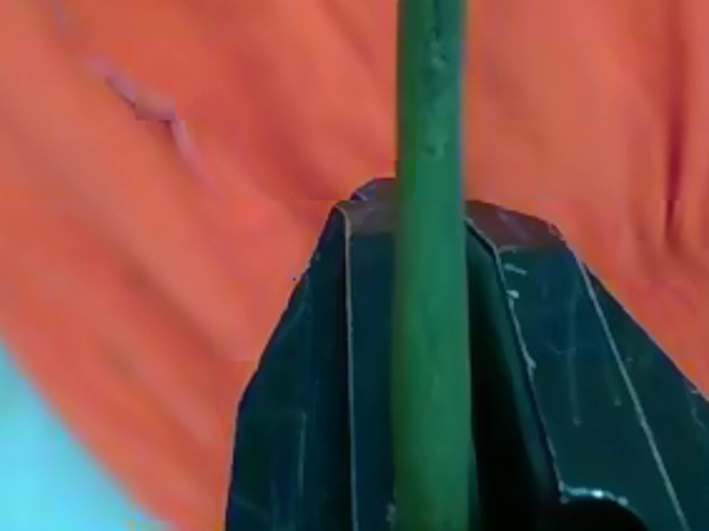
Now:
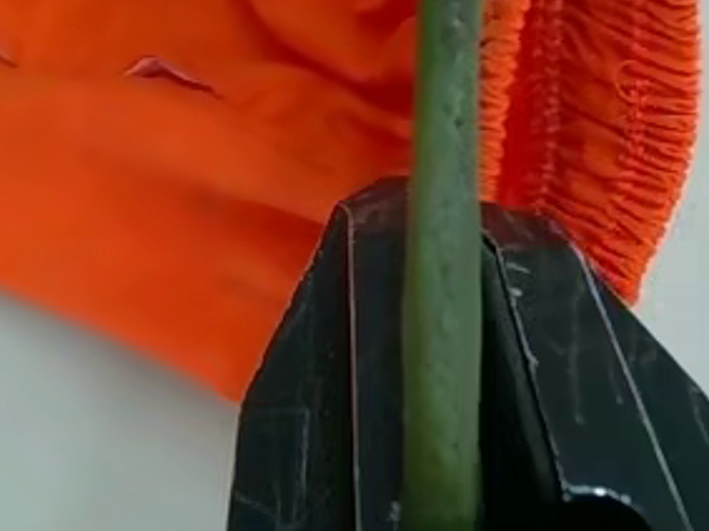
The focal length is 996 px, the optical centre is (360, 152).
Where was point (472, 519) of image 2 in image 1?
on the gripper
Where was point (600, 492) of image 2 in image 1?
on the gripper
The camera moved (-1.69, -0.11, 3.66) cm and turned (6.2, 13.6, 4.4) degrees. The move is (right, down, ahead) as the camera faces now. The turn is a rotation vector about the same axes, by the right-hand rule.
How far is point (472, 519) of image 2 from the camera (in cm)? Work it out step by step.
In image 1: it moves with the camera, so can't triangulate
Depth by eye ≈ 6.2 cm
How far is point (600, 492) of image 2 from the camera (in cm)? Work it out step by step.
In image 1: it moves with the camera, so can't triangulate
Depth by eye ≈ 5.7 cm
